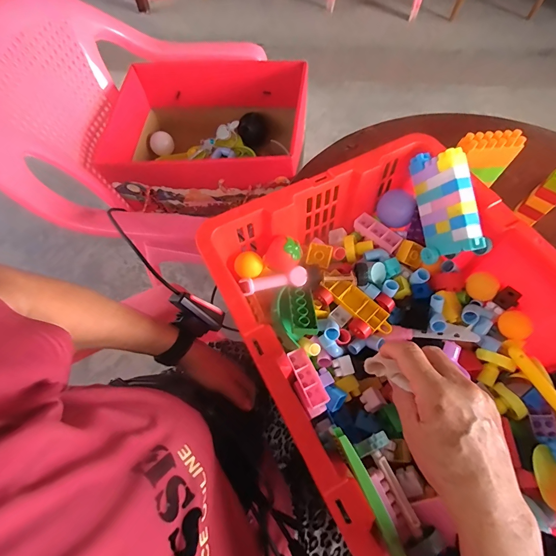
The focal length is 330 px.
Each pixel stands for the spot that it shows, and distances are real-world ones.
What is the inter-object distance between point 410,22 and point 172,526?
84.89 inches

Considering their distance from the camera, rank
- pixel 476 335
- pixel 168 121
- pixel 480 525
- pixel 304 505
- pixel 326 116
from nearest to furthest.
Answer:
pixel 480 525, pixel 476 335, pixel 304 505, pixel 168 121, pixel 326 116

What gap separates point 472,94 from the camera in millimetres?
1511

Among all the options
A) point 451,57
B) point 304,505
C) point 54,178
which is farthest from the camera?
point 451,57

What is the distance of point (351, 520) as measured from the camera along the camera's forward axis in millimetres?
264

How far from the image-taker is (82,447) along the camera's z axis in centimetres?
20.8

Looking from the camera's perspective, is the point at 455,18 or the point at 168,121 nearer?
the point at 168,121

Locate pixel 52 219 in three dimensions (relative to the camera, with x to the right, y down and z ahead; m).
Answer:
(-0.363, -0.095, 0.530)

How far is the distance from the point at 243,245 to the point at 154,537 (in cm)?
30.8

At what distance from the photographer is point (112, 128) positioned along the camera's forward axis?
66.1cm

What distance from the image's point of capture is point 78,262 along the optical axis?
1139mm

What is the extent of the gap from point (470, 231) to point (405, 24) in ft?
5.827

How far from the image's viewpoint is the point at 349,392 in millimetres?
426

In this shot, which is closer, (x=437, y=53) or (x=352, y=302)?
(x=352, y=302)

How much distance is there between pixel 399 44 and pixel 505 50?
0.500 meters

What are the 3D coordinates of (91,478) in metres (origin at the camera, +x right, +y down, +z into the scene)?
(-0.110, 0.119, 0.195)

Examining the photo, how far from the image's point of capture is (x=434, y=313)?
418 millimetres

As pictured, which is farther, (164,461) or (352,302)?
(352,302)

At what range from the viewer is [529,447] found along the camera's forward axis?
0.346 m

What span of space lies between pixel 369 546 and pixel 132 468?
19.3cm

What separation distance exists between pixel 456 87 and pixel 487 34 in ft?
1.239

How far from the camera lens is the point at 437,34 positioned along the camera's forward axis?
62.61 inches

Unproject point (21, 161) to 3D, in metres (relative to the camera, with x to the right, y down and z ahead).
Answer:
(-0.412, -0.187, 0.529)
